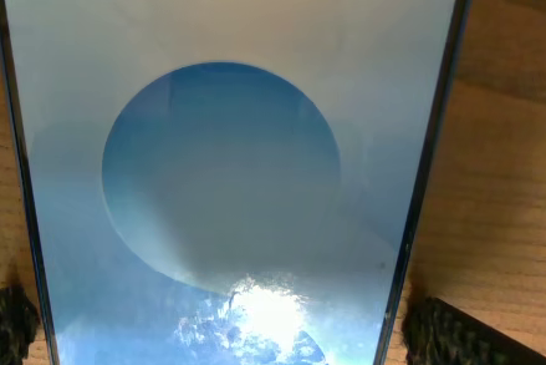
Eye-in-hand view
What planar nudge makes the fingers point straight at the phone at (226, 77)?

right 0.1 inches / up 2.3 inches

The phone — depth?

2.7 inches

